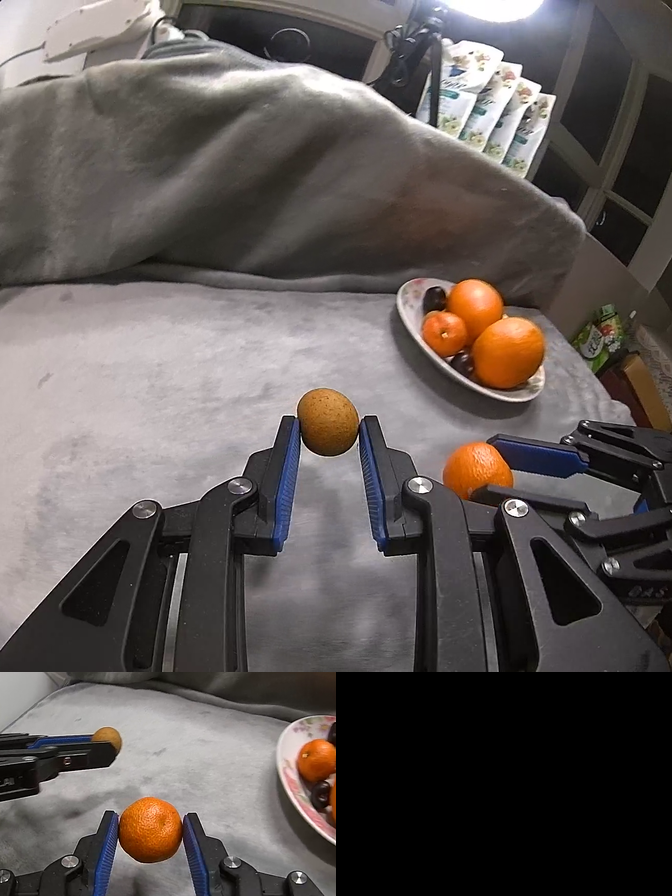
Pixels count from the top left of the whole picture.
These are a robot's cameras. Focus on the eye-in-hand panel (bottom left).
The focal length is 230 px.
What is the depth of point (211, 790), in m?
0.21
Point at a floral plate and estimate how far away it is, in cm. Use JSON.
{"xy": [288, 763], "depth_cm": 18.2}
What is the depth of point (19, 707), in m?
0.41
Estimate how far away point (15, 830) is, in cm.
20.4
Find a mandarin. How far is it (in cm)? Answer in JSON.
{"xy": [150, 829], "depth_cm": 11.1}
